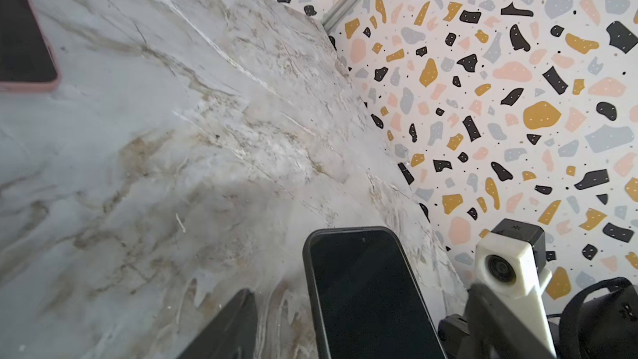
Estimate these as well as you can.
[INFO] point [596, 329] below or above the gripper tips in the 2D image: below
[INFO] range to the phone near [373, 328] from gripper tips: 9.0 centimetres
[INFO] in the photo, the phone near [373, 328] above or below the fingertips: below
